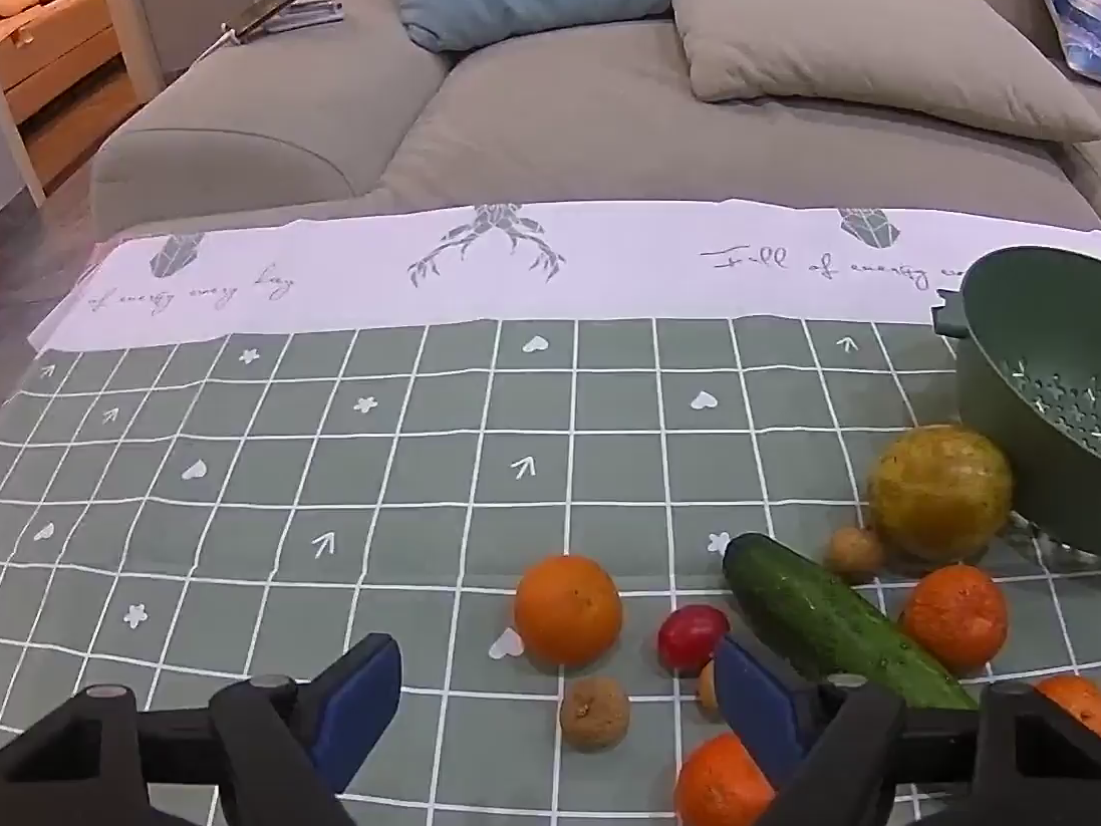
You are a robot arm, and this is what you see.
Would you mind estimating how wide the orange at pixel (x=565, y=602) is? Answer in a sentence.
It measures about 0.044 metres.
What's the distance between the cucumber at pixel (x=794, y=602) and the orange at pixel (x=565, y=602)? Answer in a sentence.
That's roughly 0.092 metres.
